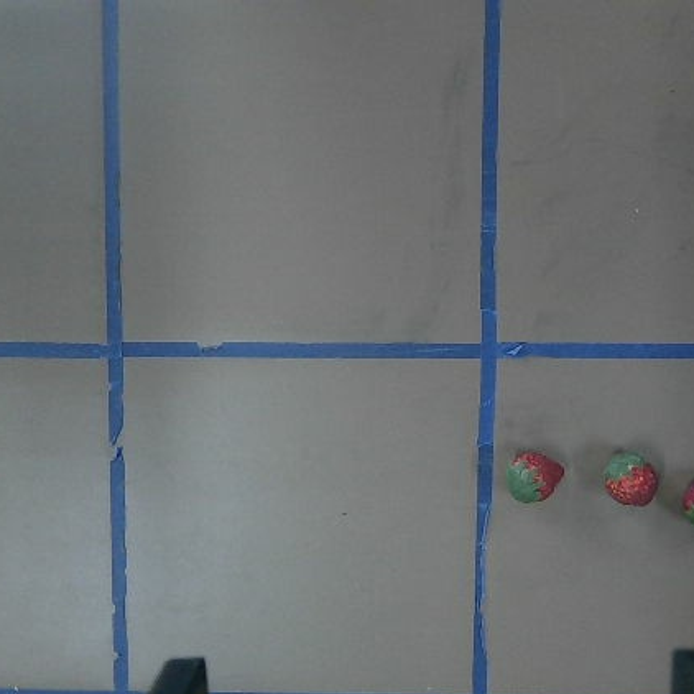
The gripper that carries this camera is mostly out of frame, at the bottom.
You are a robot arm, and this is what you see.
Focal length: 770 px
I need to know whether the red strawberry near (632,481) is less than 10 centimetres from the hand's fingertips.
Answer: no
